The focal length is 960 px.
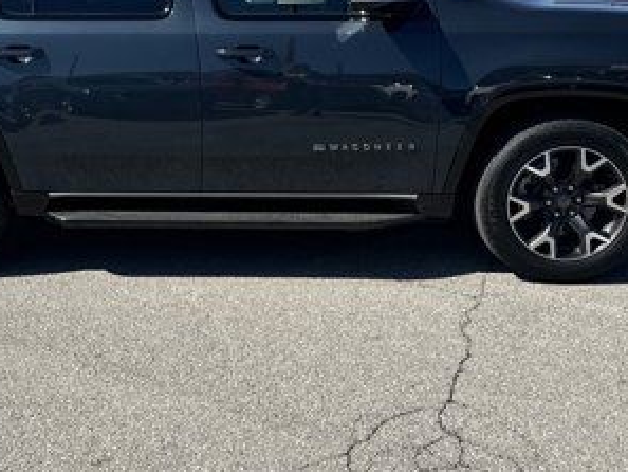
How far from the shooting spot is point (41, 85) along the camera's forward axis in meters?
4.64

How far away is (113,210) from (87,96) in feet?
2.03

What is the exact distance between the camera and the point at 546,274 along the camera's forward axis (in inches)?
200

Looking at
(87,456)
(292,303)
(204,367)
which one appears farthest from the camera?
(292,303)

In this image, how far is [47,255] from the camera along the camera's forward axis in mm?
5430

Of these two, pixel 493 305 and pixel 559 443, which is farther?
pixel 493 305

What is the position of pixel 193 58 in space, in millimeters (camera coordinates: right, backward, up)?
(-594, -4650, 877)

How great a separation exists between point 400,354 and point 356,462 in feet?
3.00

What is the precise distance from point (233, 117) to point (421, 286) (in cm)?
129

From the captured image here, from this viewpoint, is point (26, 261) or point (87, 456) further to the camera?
point (26, 261)

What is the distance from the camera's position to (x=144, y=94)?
4668 mm

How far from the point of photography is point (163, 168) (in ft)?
15.8

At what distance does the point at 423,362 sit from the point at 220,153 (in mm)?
1456

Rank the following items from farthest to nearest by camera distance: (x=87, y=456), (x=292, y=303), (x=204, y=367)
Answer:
(x=292, y=303) > (x=204, y=367) > (x=87, y=456)

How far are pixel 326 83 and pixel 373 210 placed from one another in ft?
2.29

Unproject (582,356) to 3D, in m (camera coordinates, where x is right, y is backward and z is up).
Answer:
(1.11, -4.26, -0.49)

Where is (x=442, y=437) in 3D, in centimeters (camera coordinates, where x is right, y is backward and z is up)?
(45, -357, -70)

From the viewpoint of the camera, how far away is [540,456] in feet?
11.4

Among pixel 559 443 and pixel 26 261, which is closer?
pixel 559 443

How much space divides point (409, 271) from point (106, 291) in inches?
63.2

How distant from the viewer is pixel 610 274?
5260 mm

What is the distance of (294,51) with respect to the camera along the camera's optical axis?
4670mm

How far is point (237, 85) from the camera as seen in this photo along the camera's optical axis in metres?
4.67
